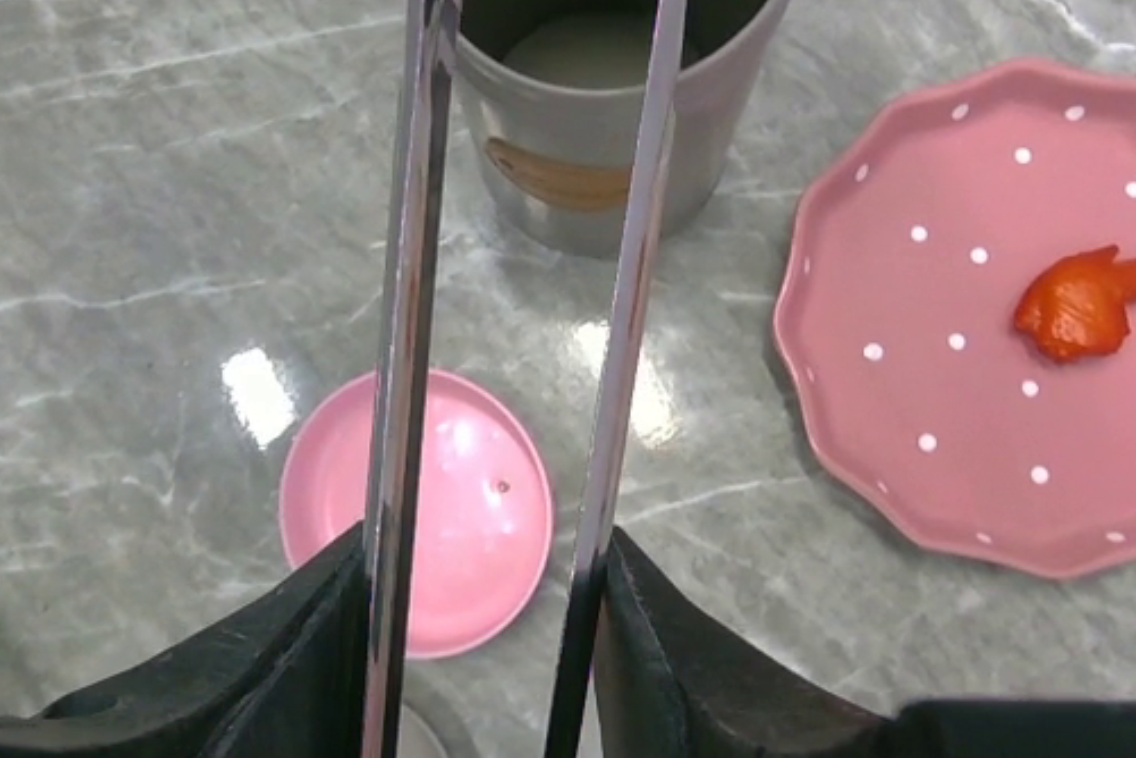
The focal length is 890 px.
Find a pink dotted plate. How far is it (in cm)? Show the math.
Position in the image: (1012, 459)
Edge pixels: (1001, 66), (1001, 561)
Apparent size = 561 - 66 = 495 px
Physical size: about 19.0 cm
Depth = focal length * physical size / apparent size = 890 * 19.0 / 495 = 34.2 cm
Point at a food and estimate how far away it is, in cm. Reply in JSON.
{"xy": [1073, 307], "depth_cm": 33.3}
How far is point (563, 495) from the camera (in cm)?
36.9
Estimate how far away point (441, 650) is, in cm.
34.4
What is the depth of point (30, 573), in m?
0.39
